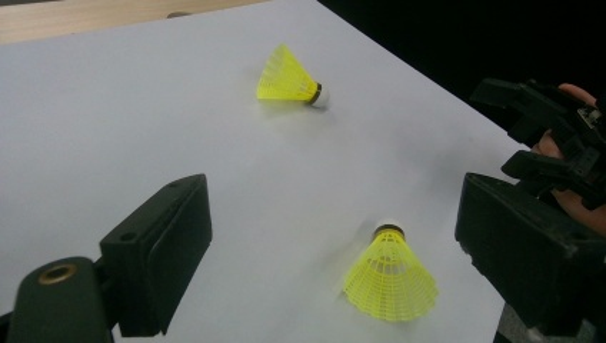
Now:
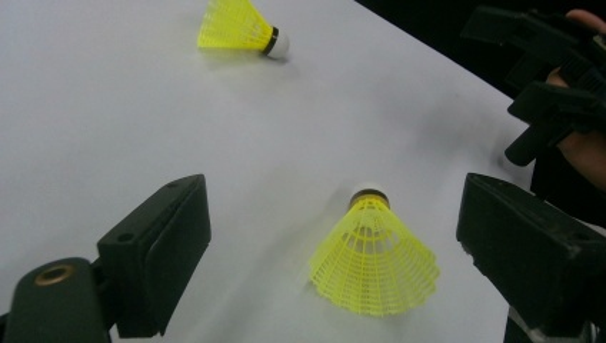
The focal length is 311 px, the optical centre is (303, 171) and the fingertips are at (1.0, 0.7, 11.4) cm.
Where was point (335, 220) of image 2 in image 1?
[362, 246]
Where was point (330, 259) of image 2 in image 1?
[358, 276]
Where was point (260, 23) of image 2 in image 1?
[307, 79]
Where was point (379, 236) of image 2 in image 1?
[395, 261]
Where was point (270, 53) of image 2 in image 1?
[314, 103]
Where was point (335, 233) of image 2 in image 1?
[362, 257]
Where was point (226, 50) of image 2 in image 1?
[279, 101]
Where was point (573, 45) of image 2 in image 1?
[561, 113]
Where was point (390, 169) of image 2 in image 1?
[408, 207]
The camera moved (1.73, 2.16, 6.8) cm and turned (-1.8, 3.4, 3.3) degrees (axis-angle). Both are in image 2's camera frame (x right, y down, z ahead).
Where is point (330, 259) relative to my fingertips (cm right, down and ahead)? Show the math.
In image 1: (358, 276)
Lens distortion: small
Without the rotation = (358, 276) rotated by (1.8, -3.4, -3.3) degrees = (344, 262)
Shift in x = 344 - 330 = 14 px
Pixels from centre = 344 - 303 = 41 px
Depth = (focal length * move right - pixels from centre * move ahead) / shift = (311 * 1.73 - 41 * 6.8) / 14 = (538.03 - 278.8) / 14 = 259.23 / 14 = 18.5 cm
Right of the camera = (x - centre x) * depth / focal length = (330 - 303) * 18.5 / 311 = 1.6 cm
Down from the camera = (y - centre y) * depth / focal length = (259 - 171) * 18.5 / 311 = 5.2 cm
Offset = (right, down, depth) - fingertips = (1.6, 5.2, 18.5) - (1.0, 0.7, 11.4) = (0.6, 4.5, 7.1) cm
Between the fingers? no
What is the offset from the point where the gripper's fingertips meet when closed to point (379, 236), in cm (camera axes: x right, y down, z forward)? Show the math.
In image 1: (395, 261)
Lens distortion: small
Without the rotation = (395, 261) rotated by (1.8, -3.4, -3.3) degrees = (379, 244)
Shift in y = 244 - 236 = 8 px, too small to triangulate
Depth by eye: about 20.4 cm
Right of the camera = (x - centre x) * depth / focal length = (379 - 303) * 20.4 / 311 = 5.0 cm
Down from the camera = (y - centre y) * depth / focal length = (236 - 171) * 20.4 / 311 = 4.3 cm
Offset = (right, down, depth) - fingertips = (5.0, 4.3, 20.4) - (1.0, 0.7, 11.4) = (4.0, 3.6, 9.0) cm
Between the fingers? no
